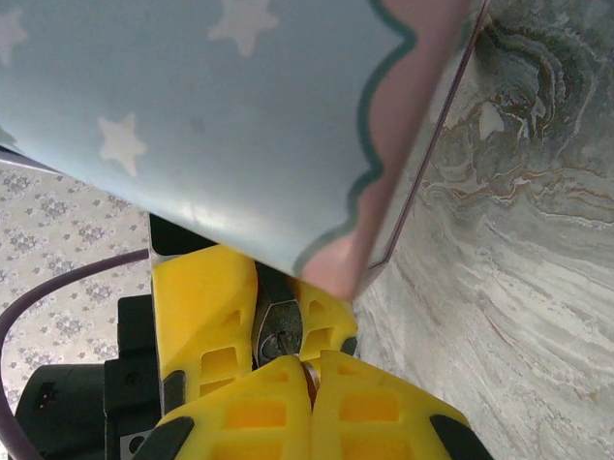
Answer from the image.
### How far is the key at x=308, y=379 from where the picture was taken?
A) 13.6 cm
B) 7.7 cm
B

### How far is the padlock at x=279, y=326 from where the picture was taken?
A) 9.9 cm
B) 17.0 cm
A

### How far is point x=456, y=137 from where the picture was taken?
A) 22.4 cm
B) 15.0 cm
A

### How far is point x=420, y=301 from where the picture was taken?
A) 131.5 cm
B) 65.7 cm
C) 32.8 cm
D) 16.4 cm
C

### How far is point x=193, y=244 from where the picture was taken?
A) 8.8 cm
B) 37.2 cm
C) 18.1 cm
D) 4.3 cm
C

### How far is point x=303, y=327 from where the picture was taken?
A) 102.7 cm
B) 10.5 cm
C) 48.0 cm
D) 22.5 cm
B

